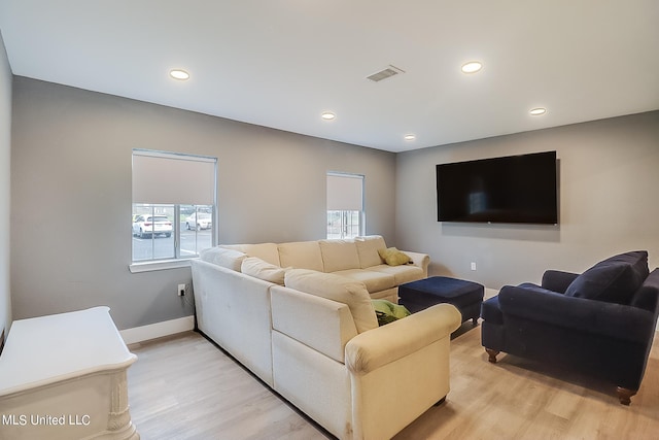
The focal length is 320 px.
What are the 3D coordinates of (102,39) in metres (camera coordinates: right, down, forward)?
(-1.52, -1.21, 2.12)

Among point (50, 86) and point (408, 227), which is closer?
point (50, 86)

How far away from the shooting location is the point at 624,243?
12.4ft

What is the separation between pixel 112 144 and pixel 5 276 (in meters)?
1.43

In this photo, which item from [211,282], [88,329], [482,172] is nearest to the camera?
[88,329]

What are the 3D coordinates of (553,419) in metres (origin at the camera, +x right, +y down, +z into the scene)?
(1.45, 1.30, 2.06)

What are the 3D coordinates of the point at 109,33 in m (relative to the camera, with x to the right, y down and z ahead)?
(-1.42, -1.20, 2.05)

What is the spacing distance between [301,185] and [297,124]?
0.93 meters

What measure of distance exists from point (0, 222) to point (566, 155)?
576 centimetres

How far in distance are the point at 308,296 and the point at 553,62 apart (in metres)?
2.52

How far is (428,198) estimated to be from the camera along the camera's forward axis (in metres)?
5.61

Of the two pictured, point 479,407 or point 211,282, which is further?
point 211,282

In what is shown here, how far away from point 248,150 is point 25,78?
2.11 m

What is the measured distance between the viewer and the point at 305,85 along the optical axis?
2859 millimetres

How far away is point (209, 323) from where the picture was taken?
128 inches

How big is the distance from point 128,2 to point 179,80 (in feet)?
3.36

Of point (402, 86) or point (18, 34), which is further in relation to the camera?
point (402, 86)

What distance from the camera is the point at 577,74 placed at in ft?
8.63

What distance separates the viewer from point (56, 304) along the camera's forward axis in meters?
2.85

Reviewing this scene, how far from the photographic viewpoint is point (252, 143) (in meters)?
4.14

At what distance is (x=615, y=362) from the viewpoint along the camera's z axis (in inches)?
88.0

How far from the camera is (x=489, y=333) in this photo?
2.84m

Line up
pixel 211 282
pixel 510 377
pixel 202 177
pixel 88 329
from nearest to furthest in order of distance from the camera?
pixel 88 329 → pixel 510 377 → pixel 211 282 → pixel 202 177
